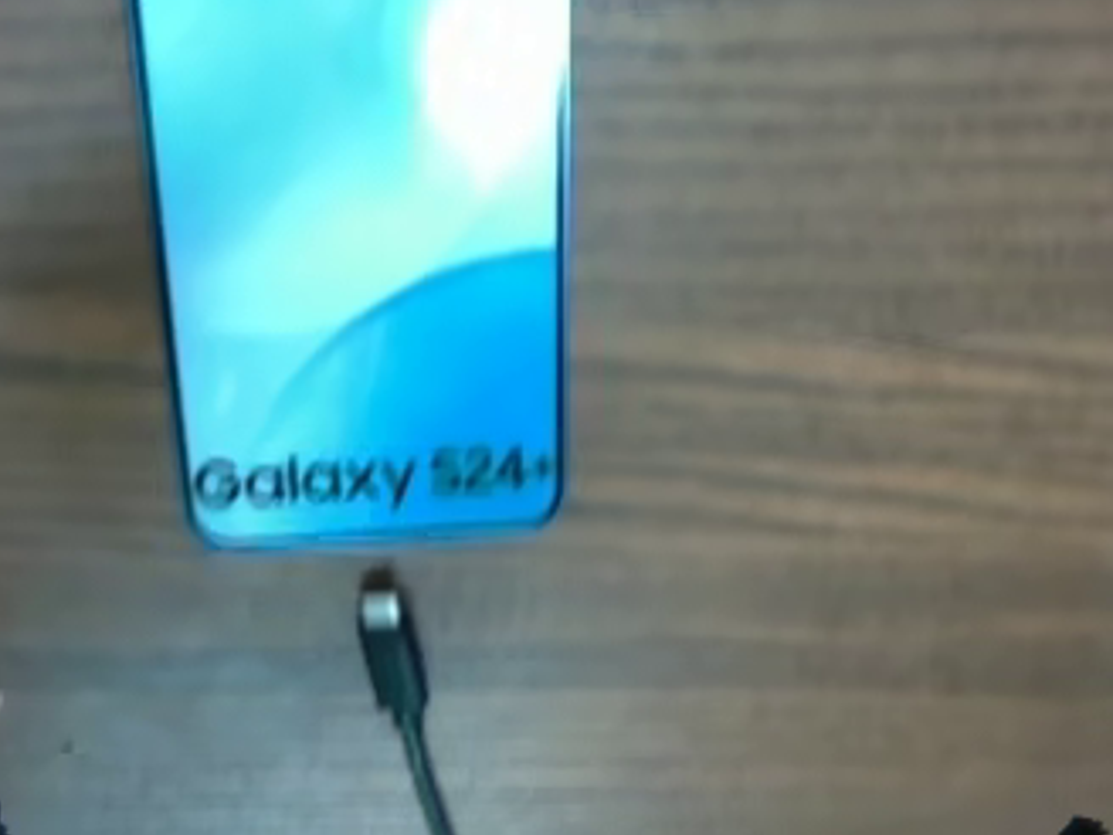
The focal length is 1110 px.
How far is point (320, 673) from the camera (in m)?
0.238
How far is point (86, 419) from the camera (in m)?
0.212
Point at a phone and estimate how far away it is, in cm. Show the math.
Pixel: (344, 5)
Opposite edges: (154, 215), (564, 215)
Size in the image = 564 - 154 = 410 px
Real size: about 7.4 cm
Depth = focal length * real size / size in the image = 1110 * 7.4 / 410 = 20.0 cm
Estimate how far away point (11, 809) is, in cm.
23.5
